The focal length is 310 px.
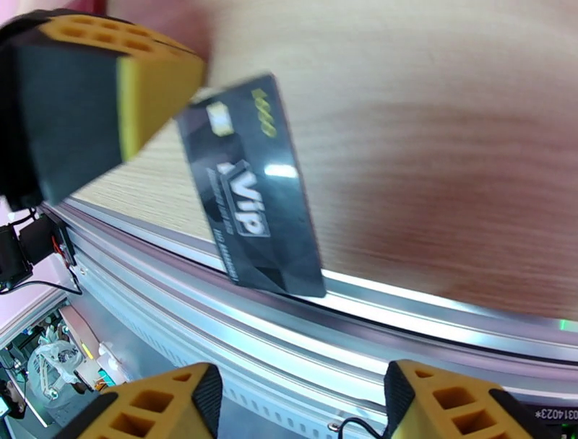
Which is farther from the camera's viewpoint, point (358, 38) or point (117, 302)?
point (117, 302)

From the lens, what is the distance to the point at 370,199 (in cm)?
9.0

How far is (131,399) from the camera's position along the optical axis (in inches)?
2.34

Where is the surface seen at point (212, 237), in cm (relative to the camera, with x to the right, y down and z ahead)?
(-4.1, 0.5, 13.8)

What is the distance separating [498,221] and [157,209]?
0.512 feet

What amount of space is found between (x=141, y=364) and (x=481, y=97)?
50.2 centimetres

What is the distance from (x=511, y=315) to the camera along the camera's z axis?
3.19 inches

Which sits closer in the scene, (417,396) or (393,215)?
(417,396)

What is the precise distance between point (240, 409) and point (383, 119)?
0.259 m

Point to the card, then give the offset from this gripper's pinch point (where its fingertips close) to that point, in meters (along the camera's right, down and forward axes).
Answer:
(249, 216), offset (-0.022, -0.053, 0.029)

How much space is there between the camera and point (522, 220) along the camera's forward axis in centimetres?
6.8

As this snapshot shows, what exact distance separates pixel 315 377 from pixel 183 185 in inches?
4.69

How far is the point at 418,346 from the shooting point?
10.8 cm

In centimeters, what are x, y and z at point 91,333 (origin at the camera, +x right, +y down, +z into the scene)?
(-51.2, 26.3, 56.8)

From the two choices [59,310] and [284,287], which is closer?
[284,287]

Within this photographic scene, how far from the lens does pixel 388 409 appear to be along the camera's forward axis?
8.6 cm

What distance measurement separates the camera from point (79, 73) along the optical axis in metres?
0.052

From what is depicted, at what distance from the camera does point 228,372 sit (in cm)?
19.9
